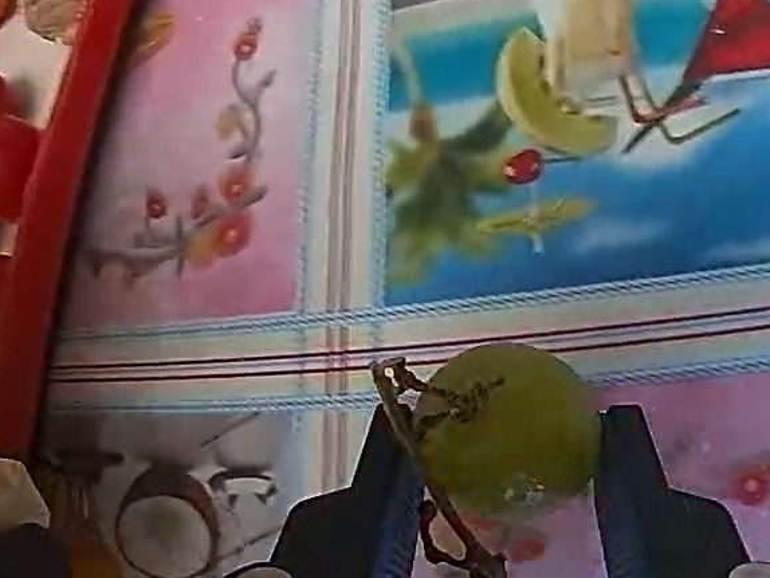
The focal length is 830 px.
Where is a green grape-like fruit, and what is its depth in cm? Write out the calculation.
Pixel: (506, 417)
Edges: (419, 429), (598, 429)
Apparent size = 598 − 419 = 179 px
Physical size ≈ 2.4 cm
Distance from the camera = focal length × physical size / apparent size = 830 × 2.4 / 179 = 11.1 cm
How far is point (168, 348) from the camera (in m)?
0.201
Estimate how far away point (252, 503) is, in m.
0.180
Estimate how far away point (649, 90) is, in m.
0.191
